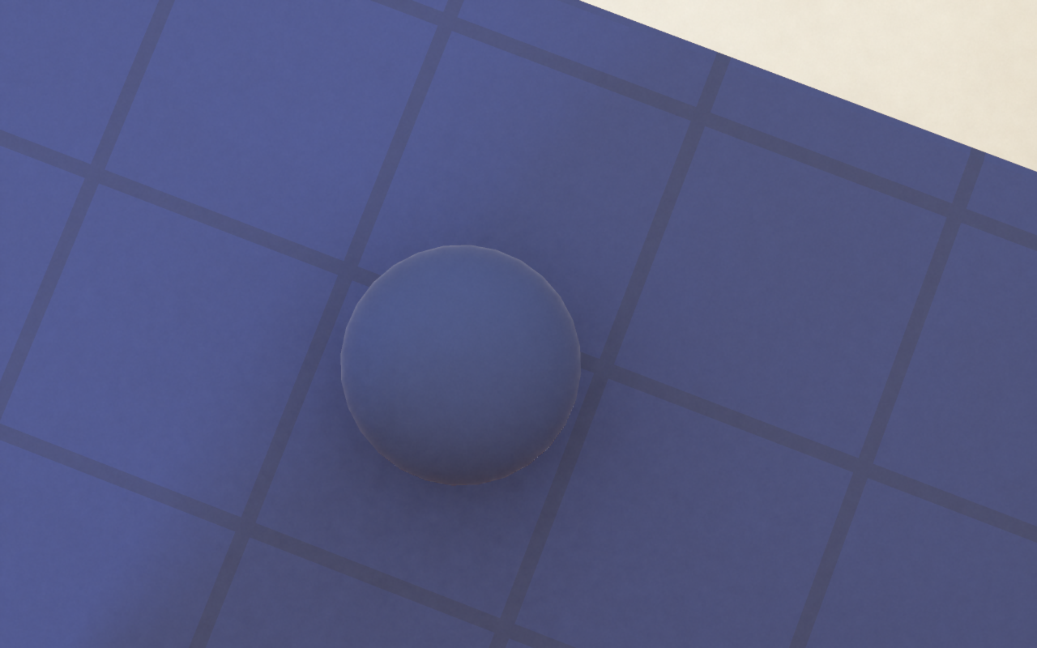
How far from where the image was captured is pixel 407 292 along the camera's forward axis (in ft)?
1.145

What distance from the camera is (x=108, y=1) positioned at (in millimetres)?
391

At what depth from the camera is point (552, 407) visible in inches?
13.82

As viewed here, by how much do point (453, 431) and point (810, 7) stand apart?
711mm

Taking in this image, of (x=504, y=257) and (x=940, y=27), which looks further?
(x=940, y=27)

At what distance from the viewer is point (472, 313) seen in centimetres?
34.5

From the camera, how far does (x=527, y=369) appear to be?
0.346 meters

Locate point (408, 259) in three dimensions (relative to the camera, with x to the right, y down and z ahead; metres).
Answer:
(-0.018, -0.011, 0.358)

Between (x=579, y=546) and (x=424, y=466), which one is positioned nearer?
(x=424, y=466)

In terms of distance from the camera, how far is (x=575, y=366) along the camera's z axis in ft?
1.168

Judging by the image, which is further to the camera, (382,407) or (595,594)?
(595,594)

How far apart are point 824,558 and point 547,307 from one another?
70 millimetres

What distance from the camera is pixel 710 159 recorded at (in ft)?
1.270

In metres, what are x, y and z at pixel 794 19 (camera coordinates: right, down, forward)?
(0.129, -0.142, 1.020)

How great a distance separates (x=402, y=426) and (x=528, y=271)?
33 mm

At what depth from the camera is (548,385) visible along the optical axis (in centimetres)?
34.9
